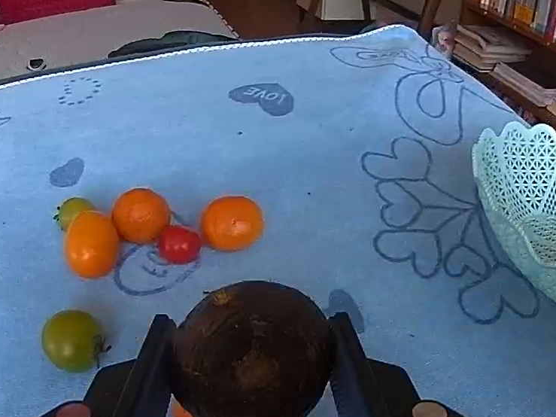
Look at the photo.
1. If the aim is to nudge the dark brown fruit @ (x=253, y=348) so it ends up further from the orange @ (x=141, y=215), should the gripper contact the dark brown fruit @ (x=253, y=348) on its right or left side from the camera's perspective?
left
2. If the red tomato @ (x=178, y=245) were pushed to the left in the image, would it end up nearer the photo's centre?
no
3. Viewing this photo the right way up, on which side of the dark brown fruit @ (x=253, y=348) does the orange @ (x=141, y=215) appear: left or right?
left
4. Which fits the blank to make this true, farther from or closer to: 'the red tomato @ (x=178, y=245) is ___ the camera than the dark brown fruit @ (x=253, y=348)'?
farther from
